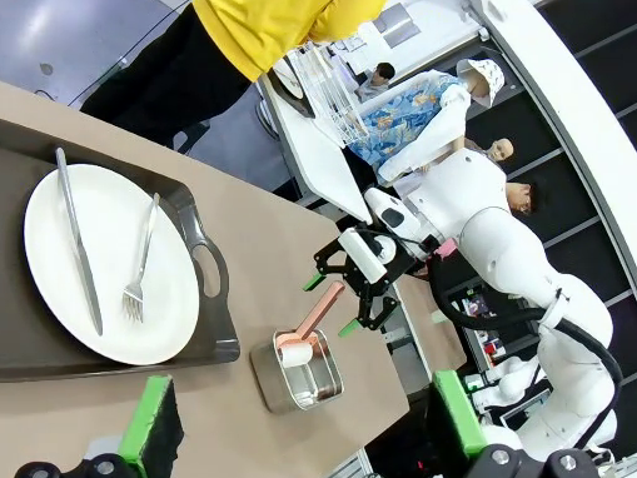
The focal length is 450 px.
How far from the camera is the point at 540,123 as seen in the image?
4.639 meters

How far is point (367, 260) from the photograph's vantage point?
0.572m

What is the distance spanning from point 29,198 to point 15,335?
163 millimetres

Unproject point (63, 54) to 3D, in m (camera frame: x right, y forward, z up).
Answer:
(-1.151, 1.730, 0.861)

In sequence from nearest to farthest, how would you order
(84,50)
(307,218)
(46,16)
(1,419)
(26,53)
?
(1,419), (307,218), (26,53), (46,16), (84,50)

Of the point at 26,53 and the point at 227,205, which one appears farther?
the point at 26,53

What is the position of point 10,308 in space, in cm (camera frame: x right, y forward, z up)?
(-28.6, 35.1, -6.2)

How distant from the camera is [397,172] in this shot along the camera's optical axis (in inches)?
88.51

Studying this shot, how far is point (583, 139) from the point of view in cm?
417.3

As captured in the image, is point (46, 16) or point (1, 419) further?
point (46, 16)

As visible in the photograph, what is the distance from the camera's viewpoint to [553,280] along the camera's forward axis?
539 millimetres

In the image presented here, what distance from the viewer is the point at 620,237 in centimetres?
388.3

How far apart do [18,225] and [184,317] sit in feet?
0.766

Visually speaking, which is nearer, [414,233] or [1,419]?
[1,419]

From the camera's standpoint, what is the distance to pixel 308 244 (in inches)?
42.24

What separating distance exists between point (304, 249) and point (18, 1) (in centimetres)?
182.6

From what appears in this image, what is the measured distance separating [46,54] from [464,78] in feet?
6.660

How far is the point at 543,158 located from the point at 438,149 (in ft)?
10.234

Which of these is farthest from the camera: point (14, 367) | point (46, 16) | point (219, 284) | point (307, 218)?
point (46, 16)

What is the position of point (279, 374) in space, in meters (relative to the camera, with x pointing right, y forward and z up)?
(-0.054, 0.619, -0.191)

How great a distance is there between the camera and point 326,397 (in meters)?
0.727

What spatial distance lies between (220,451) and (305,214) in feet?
2.413

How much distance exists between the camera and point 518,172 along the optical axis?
4.696 m
